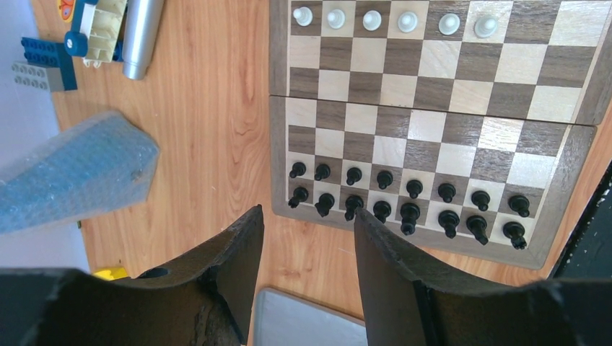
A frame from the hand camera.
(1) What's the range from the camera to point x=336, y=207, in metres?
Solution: 0.350 m
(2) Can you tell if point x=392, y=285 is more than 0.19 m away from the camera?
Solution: No
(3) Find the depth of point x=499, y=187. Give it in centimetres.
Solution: 28.5 cm
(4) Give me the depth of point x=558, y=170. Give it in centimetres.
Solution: 26.4 cm
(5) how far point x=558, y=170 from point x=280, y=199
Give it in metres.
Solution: 0.273 m
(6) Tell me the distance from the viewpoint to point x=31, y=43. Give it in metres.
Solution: 0.424 m
